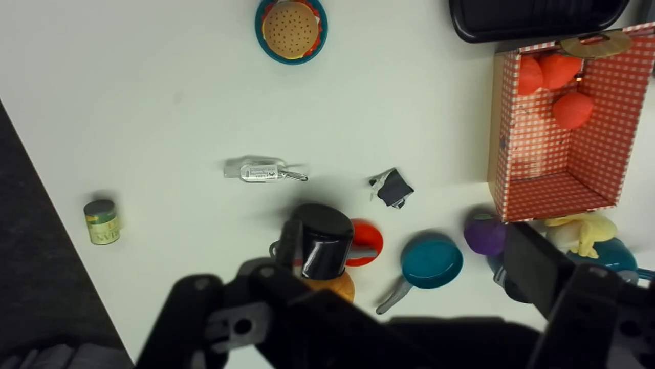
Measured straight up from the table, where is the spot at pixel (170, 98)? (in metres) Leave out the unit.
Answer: 0.000
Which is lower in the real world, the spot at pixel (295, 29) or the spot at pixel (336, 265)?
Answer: spot at pixel (295, 29)
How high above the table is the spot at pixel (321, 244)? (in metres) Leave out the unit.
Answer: 0.099
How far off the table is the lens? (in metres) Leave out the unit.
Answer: 0.562
